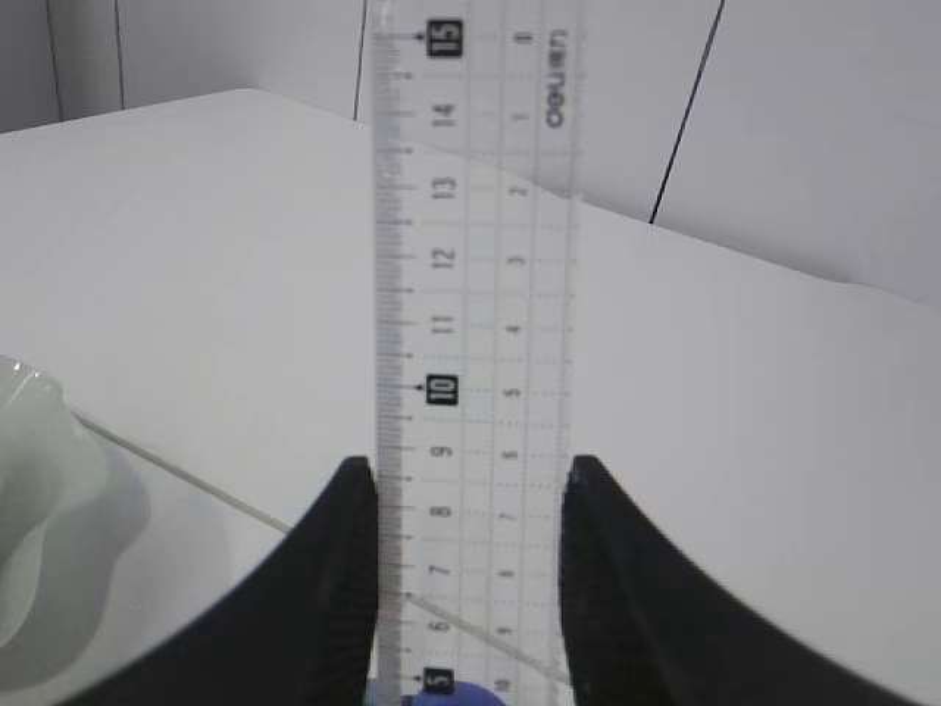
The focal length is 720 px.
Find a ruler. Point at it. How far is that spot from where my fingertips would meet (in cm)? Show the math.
Where the fingertips would meet: pixel (466, 476), depth ≈ 12.1 cm
Ruler: pixel (471, 294), depth ≈ 10.7 cm
Ahead = object depth − fingertip depth = 10.7 − 12.1 = -1.4 cm
Right of the fingertips ≈ 0.1 cm
Down from the fingertips ≈ -3.0 cm
Straight-line distance = √(ahead² + right² + down²) = √((-1.4)² + 0.1² + (-3.0)²) = 3.3 cm
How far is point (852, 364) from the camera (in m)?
0.59
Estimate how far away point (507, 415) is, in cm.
11.1
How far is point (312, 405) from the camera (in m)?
0.43
